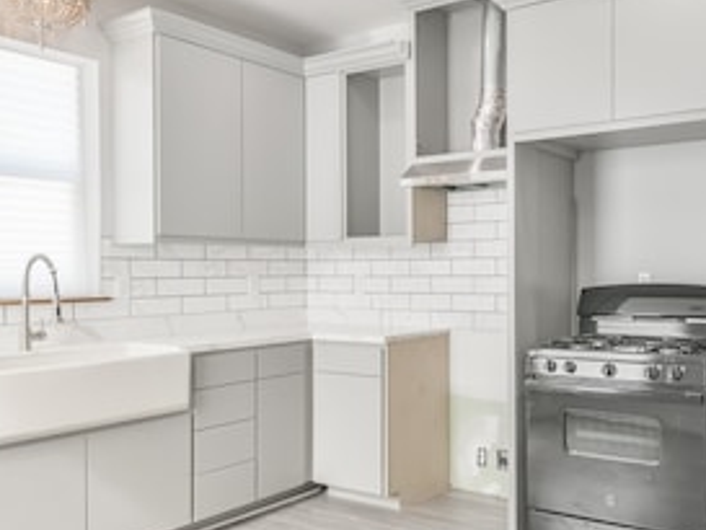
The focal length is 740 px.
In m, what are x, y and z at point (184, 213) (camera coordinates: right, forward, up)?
(-0.81, 3.90, 0.26)

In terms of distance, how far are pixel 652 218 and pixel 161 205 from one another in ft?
7.73

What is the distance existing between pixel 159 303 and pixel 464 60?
205 centimetres

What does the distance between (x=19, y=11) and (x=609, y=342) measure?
2.77 meters

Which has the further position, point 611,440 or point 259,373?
point 259,373

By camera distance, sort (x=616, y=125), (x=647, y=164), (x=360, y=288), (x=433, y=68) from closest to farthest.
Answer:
(x=616, y=125) < (x=647, y=164) < (x=433, y=68) < (x=360, y=288)

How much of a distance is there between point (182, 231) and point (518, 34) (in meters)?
1.92

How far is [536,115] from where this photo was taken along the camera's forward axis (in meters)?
2.98

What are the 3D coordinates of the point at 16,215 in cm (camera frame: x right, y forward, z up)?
(-150, 370, 22)

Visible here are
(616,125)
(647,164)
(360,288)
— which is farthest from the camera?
(360,288)

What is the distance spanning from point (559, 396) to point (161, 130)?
2.30 metres

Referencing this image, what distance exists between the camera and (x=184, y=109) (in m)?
3.90

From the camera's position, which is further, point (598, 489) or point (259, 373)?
point (259, 373)

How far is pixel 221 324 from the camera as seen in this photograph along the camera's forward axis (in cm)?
434

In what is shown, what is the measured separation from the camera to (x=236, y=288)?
4436 mm

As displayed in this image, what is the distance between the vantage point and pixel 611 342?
2.97m

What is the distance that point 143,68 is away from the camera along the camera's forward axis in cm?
382

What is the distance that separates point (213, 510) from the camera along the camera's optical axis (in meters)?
3.60

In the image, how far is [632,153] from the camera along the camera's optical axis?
331cm

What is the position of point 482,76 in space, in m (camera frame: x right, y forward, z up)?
(0.67, 3.68, 0.95)

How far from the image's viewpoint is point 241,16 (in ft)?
14.5

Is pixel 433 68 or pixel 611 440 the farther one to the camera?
pixel 433 68

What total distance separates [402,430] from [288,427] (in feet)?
1.94
